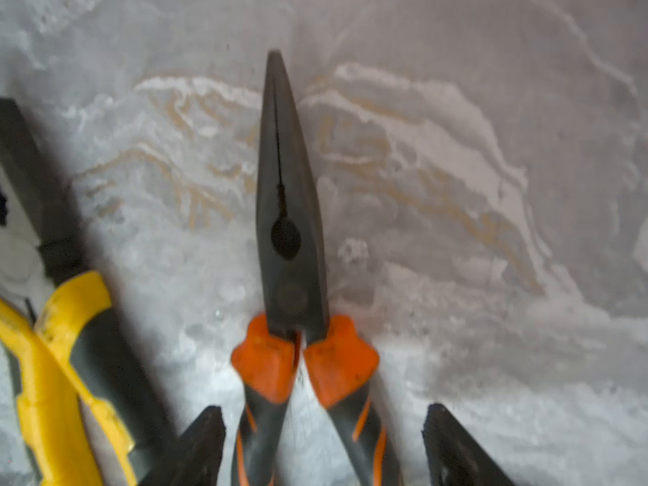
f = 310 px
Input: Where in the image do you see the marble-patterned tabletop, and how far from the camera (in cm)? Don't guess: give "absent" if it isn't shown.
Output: (546,159), 7.9 centimetres
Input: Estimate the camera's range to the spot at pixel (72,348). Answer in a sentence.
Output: The spot at pixel (72,348) sits about 9.4 centimetres away.
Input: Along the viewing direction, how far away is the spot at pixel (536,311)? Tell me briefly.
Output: 8.9 centimetres or so.
